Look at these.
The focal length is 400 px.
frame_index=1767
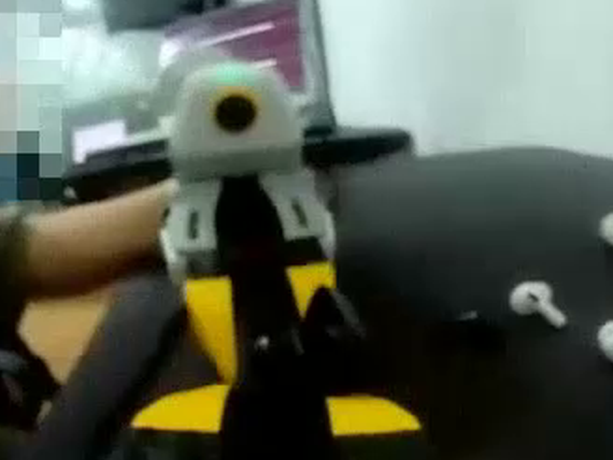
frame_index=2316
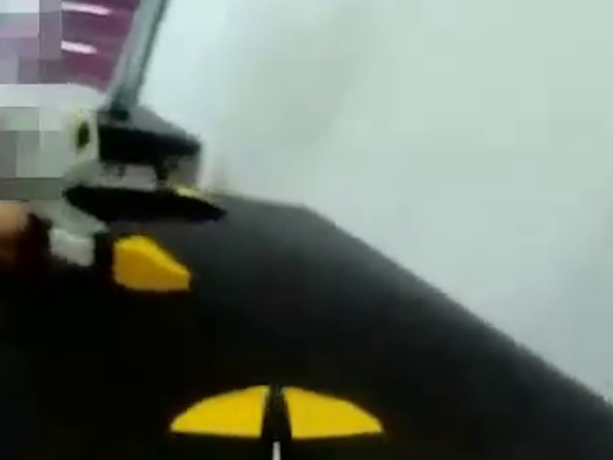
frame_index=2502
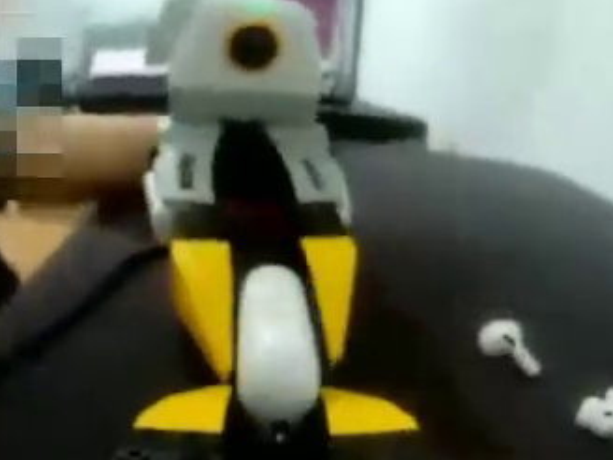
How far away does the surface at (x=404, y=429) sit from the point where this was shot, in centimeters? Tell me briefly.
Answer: Estimated at 8.3 centimeters.
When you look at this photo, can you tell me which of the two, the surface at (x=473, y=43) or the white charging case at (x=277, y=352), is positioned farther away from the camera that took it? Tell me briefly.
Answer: The surface at (x=473, y=43) is the more distant one.
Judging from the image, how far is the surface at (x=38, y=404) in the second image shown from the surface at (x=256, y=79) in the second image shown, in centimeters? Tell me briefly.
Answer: Roughly 106.0 centimeters.
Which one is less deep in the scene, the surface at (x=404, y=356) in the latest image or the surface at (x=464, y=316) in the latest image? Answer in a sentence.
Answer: The surface at (x=404, y=356) in the latest image is in front.
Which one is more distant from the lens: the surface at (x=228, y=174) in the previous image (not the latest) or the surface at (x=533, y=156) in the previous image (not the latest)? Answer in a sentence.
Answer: The farther one is the surface at (x=228, y=174) in the previous image (not the latest).
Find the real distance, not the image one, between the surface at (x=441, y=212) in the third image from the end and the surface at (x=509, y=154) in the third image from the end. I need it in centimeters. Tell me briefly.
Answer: Around 40.8 centimeters.
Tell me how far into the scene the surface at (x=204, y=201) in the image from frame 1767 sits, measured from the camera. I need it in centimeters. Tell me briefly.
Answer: The depth is 21.4 centimeters.
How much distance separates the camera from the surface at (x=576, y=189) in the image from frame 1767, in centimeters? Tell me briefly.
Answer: 37.2 centimeters from the camera.
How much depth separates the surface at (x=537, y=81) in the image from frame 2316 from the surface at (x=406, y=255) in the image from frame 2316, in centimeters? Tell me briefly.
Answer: 19.1 centimeters farther.
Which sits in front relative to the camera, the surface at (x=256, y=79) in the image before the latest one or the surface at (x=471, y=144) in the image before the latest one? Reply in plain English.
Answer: The surface at (x=471, y=144) in the image before the latest one, I think.
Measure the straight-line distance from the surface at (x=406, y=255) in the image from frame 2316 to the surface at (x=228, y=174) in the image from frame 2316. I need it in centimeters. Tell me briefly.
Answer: They're about 66.5 centimeters apart.
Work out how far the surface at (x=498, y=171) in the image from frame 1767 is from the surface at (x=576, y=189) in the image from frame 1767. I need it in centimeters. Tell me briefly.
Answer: I get 15.7 centimeters.
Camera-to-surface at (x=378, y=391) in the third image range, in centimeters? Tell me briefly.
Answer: It's 13.6 centimeters away.
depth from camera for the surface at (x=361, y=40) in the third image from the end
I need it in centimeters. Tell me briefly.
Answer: I'd say 159.8 centimeters.
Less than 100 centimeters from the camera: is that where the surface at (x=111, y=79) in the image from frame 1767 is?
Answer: No.
